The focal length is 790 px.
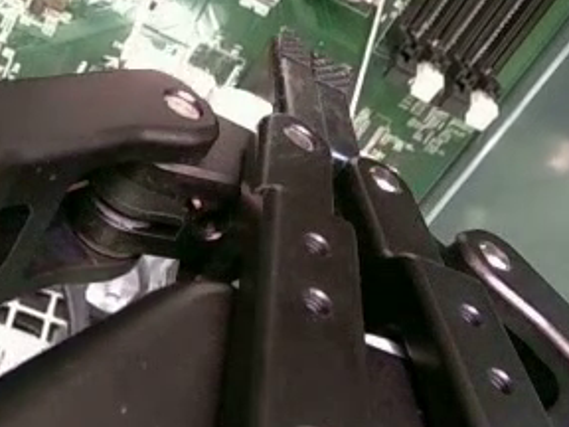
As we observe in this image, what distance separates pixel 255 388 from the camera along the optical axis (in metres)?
0.072

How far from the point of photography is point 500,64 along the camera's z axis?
0.241 meters

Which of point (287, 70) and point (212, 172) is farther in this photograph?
point (287, 70)

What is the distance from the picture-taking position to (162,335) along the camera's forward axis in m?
0.081

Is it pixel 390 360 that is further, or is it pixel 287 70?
pixel 287 70

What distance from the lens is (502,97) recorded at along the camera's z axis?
25.2 centimetres

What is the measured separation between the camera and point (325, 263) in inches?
3.77

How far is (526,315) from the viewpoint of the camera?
0.119 meters

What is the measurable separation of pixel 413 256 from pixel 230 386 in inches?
1.65

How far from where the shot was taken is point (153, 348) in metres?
0.079

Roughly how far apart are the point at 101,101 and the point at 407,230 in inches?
2.01

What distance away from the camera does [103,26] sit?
22.9cm

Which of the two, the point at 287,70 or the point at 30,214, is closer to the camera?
the point at 30,214

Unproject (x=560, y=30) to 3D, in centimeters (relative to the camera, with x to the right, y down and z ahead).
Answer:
(8.4, -5.6, 23.9)

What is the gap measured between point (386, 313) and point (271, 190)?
0.023 metres

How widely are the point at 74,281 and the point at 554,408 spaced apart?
0.070 meters

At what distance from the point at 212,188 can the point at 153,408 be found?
0.048m

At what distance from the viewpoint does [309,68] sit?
0.162 m

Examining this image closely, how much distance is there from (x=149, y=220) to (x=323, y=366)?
0.149ft

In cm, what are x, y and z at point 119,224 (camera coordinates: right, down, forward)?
(-2.4, 0.1, 11.3)

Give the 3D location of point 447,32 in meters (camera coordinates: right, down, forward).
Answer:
(0.049, -0.054, 0.234)
